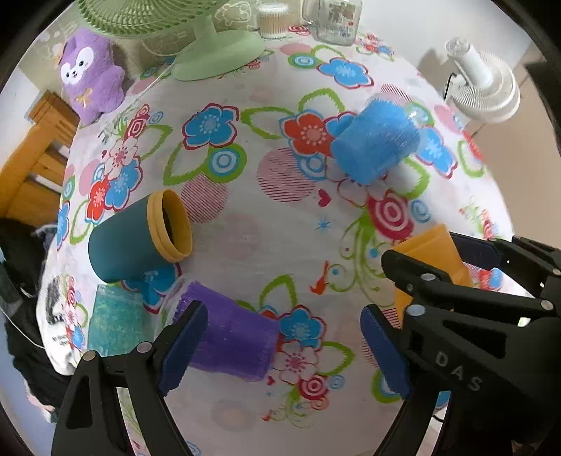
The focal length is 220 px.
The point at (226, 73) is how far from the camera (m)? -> I'd estimate 0.250 metres.
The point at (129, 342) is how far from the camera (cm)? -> It's about 14.4 centimetres away.
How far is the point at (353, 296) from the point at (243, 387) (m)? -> Estimated: 0.138 metres.
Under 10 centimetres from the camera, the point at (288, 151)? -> No.
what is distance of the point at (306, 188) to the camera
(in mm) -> It's about 207 millimetres away.
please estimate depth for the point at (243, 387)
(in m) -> Looks like 0.174 metres.
